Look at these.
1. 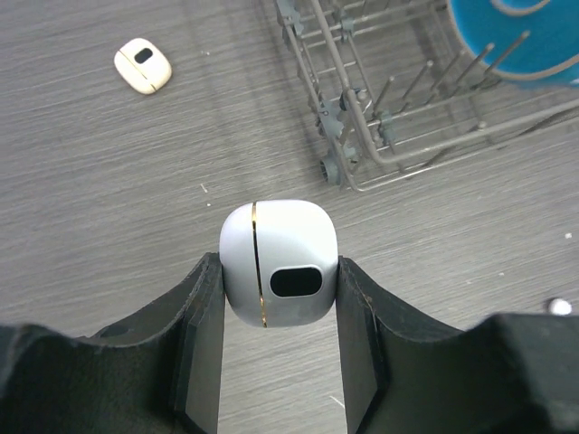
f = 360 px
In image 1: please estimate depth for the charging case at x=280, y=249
4.9 in.
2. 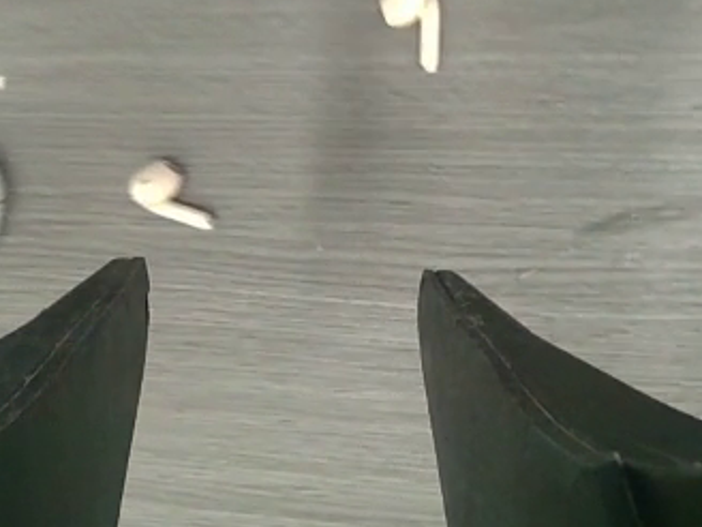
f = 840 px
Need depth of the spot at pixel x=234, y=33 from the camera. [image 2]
11.1 in.
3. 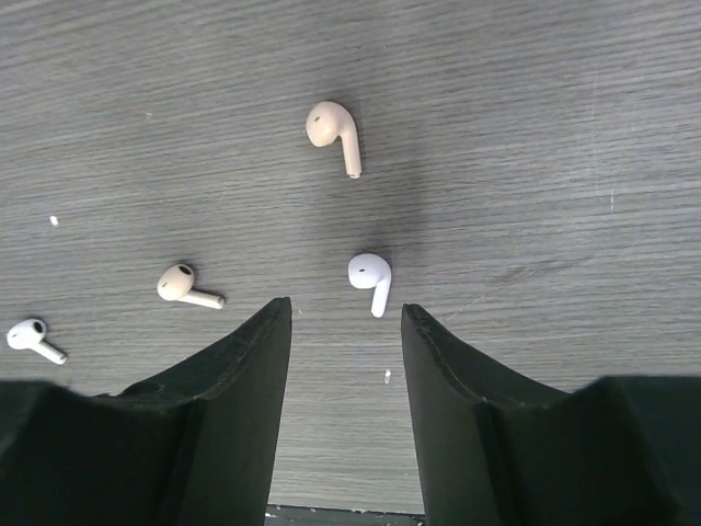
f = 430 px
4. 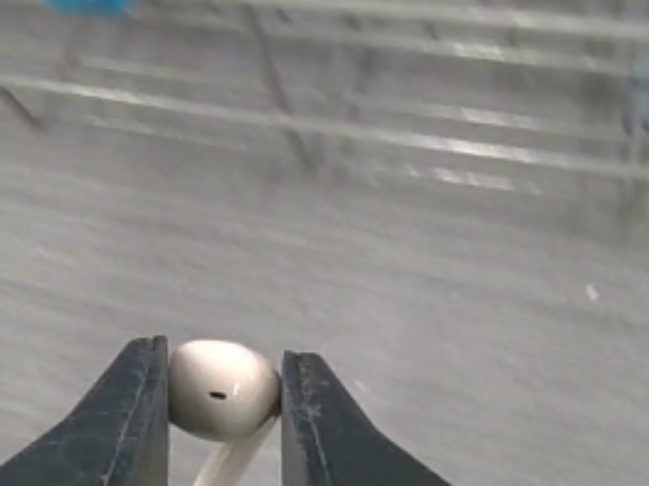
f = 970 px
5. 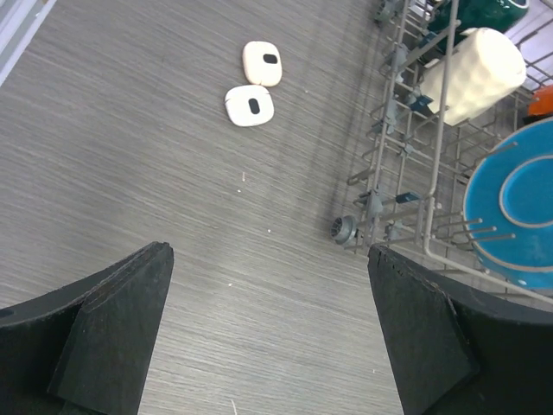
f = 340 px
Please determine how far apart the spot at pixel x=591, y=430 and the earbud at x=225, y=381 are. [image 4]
9.4 in.
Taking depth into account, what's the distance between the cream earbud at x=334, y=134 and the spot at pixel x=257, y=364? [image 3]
3.9 in.
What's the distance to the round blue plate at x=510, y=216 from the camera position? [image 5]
14.4 in.
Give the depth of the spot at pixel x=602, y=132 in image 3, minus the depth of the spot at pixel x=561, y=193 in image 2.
-5.0 in.
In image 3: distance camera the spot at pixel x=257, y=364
3.9 in.
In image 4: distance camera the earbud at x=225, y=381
5.5 in.
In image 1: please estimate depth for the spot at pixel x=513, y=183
14.1 in.
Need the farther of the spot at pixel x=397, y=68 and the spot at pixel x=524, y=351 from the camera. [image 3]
The spot at pixel x=524, y=351.
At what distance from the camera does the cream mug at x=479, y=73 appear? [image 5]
14.9 in.
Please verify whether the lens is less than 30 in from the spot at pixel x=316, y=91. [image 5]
Yes.
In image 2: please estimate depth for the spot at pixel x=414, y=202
11.4 in.
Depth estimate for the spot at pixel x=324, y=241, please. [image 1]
4.9 in.
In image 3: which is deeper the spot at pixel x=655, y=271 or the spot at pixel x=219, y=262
The spot at pixel x=219, y=262.
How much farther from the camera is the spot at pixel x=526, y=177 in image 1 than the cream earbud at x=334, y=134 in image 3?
7.7 in.
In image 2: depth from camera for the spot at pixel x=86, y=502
4.3 in.
